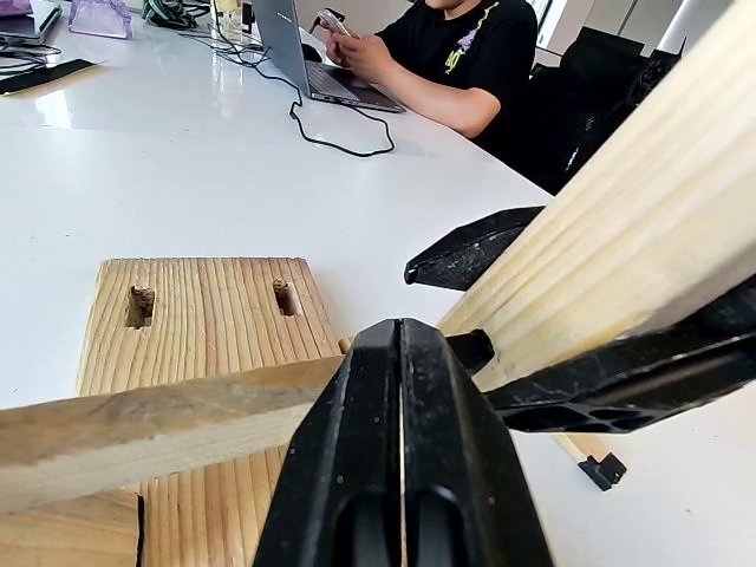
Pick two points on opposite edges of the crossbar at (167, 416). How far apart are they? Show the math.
Actual size ~ 3.0 cm
Edges: (162, 385), (177, 473)
Size in pixels = sqrt((177 - 162)**2 + (473 - 385)**2) = 89 px
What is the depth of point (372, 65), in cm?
81.1
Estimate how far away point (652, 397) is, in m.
0.087
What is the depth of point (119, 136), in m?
0.384
